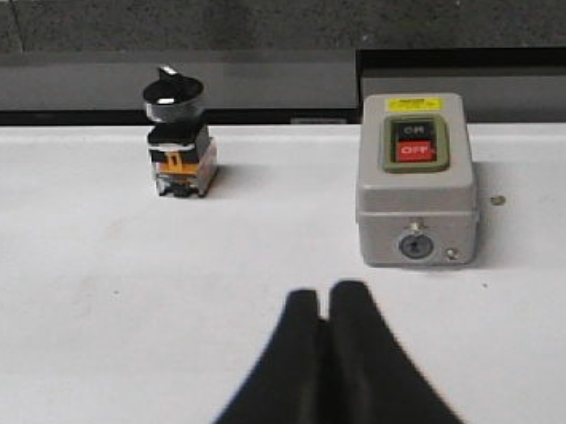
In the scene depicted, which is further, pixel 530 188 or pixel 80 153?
pixel 80 153

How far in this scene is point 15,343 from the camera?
1.252 feet

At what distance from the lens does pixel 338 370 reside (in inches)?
3.53

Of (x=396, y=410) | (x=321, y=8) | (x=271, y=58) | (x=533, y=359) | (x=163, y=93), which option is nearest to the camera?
(x=396, y=410)

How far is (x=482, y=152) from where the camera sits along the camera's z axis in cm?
48.5

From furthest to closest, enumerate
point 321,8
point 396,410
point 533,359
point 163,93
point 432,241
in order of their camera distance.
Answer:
point 321,8 > point 163,93 > point 432,241 > point 533,359 > point 396,410

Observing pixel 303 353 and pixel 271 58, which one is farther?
pixel 271 58

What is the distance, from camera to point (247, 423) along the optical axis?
0.261 ft

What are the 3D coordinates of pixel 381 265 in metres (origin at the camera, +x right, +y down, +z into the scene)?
(0.050, 0.027, 0.401)

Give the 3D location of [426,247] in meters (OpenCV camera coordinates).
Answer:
(0.071, 0.018, 0.387)

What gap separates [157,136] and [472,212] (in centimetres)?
18.4

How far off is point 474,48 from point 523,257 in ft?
0.529

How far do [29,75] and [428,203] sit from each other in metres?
0.314

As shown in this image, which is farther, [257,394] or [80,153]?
[80,153]

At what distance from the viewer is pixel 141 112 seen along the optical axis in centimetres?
55.2

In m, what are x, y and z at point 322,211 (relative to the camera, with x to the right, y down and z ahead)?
(0.023, 0.000, 0.449)

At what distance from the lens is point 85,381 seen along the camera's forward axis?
1.174 ft

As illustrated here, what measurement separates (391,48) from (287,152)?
0.094 meters

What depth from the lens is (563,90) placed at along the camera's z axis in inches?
19.70

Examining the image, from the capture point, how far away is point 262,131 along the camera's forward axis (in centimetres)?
53.1

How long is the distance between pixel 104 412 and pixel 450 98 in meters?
0.242

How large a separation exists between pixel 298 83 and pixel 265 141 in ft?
0.150

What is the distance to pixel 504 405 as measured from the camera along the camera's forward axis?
1.062ft
